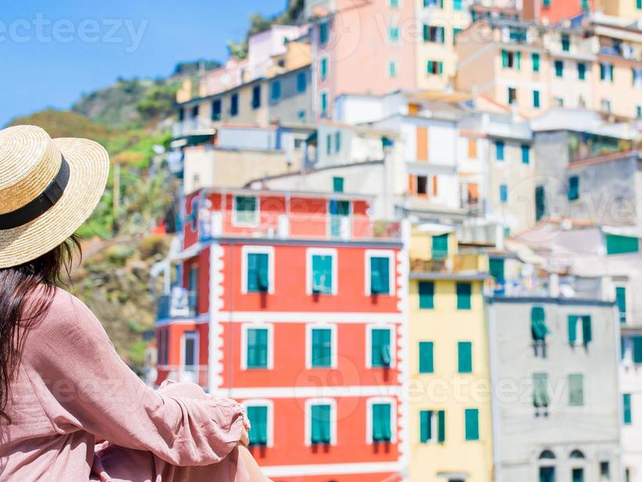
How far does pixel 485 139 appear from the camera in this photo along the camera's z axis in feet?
146

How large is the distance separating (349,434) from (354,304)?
3.62m

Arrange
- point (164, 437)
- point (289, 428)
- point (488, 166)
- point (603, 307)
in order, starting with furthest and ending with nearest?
point (488, 166) > point (603, 307) > point (289, 428) > point (164, 437)

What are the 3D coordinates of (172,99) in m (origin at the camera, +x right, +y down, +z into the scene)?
(-10.57, -10.11, 71.59)

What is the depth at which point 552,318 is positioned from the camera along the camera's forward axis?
31.0 meters

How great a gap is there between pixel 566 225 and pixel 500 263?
7.68m

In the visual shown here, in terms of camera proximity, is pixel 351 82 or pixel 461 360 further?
pixel 351 82

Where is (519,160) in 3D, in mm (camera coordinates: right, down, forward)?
(9078, -3678, 45032)

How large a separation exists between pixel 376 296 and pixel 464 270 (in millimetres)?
3233

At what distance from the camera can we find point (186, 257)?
96.9 ft

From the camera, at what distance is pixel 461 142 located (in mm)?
44009

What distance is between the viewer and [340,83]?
51224 mm

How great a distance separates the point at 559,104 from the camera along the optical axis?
5103cm

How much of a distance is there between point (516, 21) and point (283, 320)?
102 ft

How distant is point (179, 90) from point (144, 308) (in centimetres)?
2395

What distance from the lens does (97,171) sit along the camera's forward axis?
3537 millimetres

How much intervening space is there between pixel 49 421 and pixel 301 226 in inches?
987

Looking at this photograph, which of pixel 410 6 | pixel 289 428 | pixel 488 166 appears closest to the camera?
pixel 289 428

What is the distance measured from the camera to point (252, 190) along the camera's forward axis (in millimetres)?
29749

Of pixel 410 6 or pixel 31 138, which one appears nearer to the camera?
pixel 31 138

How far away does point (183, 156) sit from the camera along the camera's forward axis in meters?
43.0

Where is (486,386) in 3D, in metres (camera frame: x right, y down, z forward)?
(4.97, 4.36, 29.52)

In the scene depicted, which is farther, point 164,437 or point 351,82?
point 351,82
